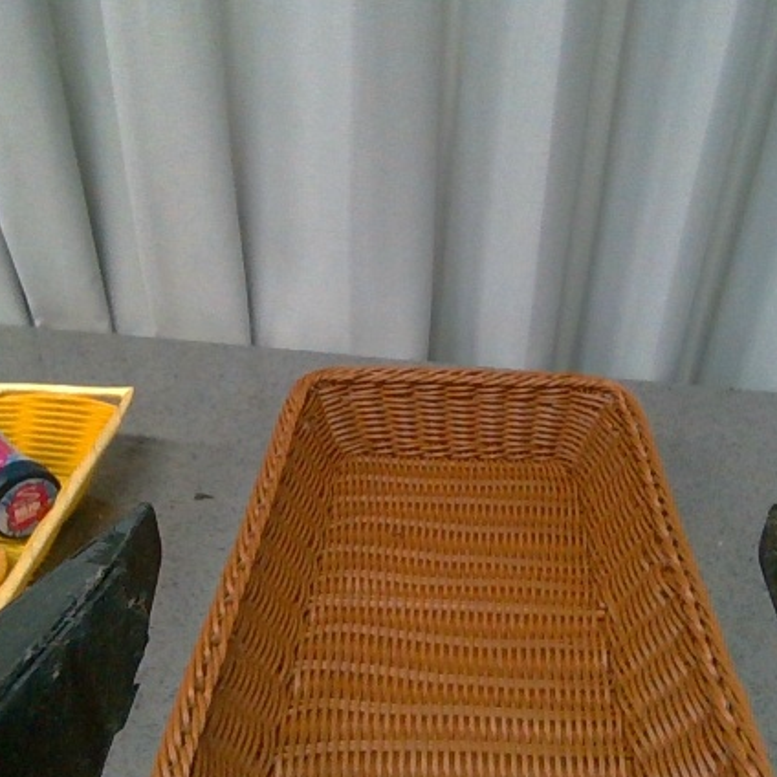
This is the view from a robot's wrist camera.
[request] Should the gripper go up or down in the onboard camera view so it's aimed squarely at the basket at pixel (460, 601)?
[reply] down
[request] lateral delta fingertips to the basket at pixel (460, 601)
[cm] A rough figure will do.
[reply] right 3
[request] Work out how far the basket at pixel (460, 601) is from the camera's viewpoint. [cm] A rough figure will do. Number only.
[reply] 42
